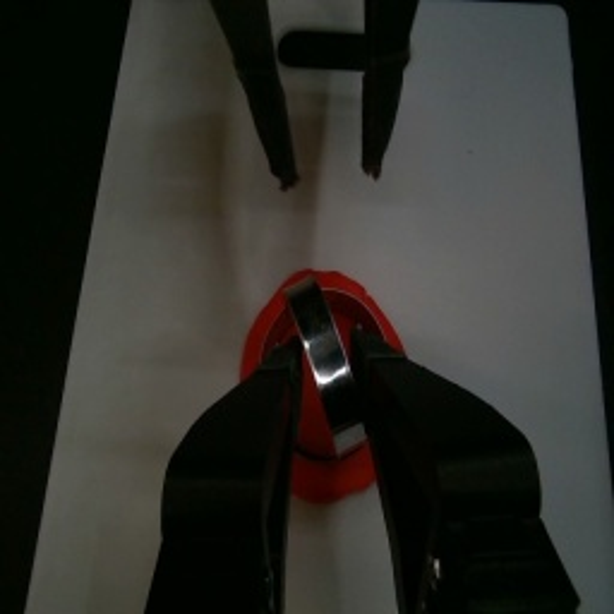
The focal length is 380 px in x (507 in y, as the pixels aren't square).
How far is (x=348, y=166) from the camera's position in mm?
233

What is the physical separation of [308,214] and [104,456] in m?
0.150

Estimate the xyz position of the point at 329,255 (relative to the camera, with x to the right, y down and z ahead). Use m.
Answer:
(0.014, -0.023, 0.217)

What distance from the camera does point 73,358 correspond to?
0.210 metres

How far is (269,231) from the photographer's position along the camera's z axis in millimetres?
224

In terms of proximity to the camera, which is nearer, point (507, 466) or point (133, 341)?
point (507, 466)

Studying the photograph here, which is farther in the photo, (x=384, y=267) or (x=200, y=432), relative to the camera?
(x=384, y=267)

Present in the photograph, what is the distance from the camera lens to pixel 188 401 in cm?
20.1

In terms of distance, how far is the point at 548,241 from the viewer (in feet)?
0.703

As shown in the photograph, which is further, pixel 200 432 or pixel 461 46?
pixel 461 46

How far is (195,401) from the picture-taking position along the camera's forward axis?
0.200 metres

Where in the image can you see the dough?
(286,336)

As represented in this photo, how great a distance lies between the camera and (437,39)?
0.256 m

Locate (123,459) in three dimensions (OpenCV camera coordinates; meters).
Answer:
(-0.095, 0.059, 0.194)

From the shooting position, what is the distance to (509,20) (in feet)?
0.846

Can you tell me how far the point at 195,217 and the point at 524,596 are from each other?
0.693 feet

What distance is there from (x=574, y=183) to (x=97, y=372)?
290 millimetres

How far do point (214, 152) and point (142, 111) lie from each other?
5.7cm
